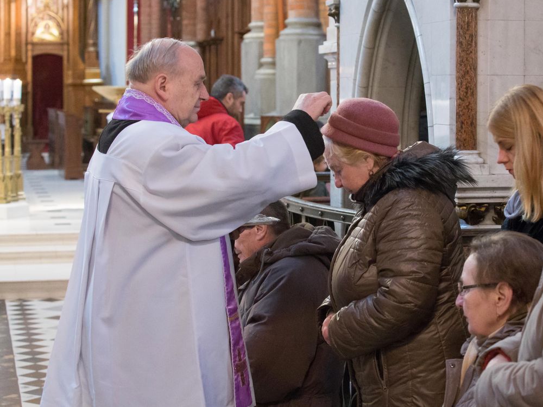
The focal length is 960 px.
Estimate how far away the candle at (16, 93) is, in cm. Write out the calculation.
Opposite edges: (17, 78), (17, 105)
Physical span ~ 32.8 cm
Apparent span = 105 - 78 = 27 px
Depth = focal length * physical span / apparent span = 960 * 32.8 / 27 = 1166.2 cm
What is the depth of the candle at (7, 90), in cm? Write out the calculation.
Opposite edges: (6, 78), (6, 104)
Physical span ~ 33.3 cm
Apparent span = 104 - 78 = 26 px
Depth = focal length * physical span / apparent span = 960 * 33.3 / 26 = 1229.5 cm
